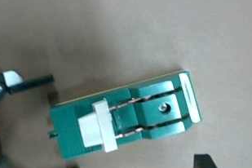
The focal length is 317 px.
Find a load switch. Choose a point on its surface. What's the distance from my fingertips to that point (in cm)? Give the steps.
Where the fingertips would meet: pixel (100, 165), depth: about 16.4 cm
Load switch: pixel (123, 117), depth: about 25.4 cm
Ahead = object depth - fingertip depth = 25.4 - 16.4 = 9.0 cm
Right of the fingertips: about 1.3 cm
Down from the fingertips: about -0.5 cm
Distance = sqrt(ahead^2 + right^2 + down^2) = sqrt(9.0^2 + 1.3^2 + (-0.5)^2) = 9.1 cm
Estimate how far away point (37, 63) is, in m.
0.286
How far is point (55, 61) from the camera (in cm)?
28.6
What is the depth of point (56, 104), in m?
0.284
